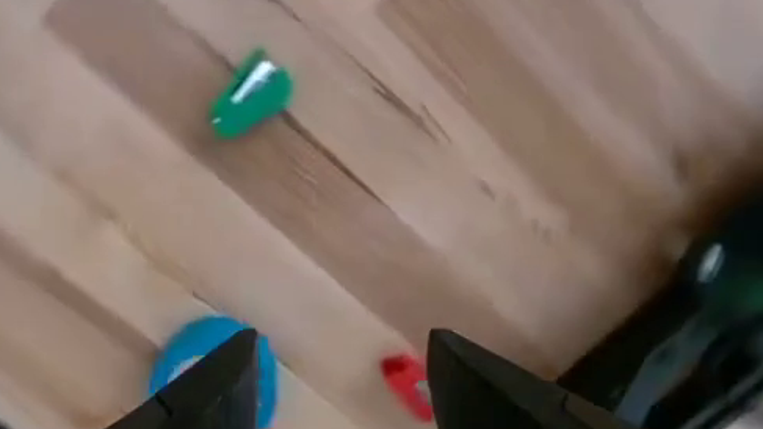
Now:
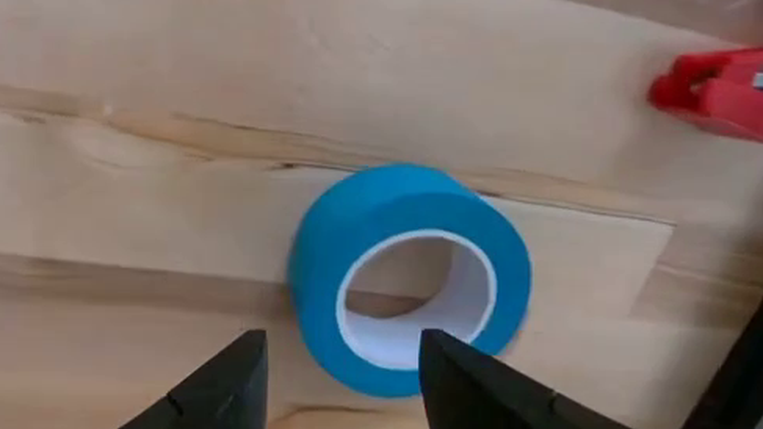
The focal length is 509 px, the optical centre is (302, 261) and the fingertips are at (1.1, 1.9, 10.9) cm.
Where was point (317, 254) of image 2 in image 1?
[184, 345]
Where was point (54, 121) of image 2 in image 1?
[100, 218]
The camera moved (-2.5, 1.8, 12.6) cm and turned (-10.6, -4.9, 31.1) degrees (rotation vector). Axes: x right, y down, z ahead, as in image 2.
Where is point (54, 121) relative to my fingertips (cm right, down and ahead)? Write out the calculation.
Same point in image 1: (100, 218)
Lens distortion: small
Without the rotation = (100, 218) rotated by (10.6, 4.9, -31.1) degrees = (127, 227)
Parallax in y = 227 − 121 = 106 px
Pixels from centre = 227 − 261 = -34 px
Depth = (focal length × move down − pixels from centre × move ahead) / parallax = (509 × 1.8 − (-34) × 12.6) / 106 = (916.2 − (-428.4)) / 106 = 1344.6 / 106 = 12.7 cm
Right of the camera = (x − centre x) × depth / focal length = (54 − 302) × 12.7 / 509 = -6.2 cm
Down from the camera = (y − centre y) × depth / focal length = (121 − 261) × 12.7 / 509 = -3.5 cm
From the fingertips = (right, down, depth) − fingertips = (-6.2, -3.5, 12.7) − (1.1, 1.9, 10.9) = (-7.3, -5.4, 1.8) cm
Would closing now pinch that exact spot? no
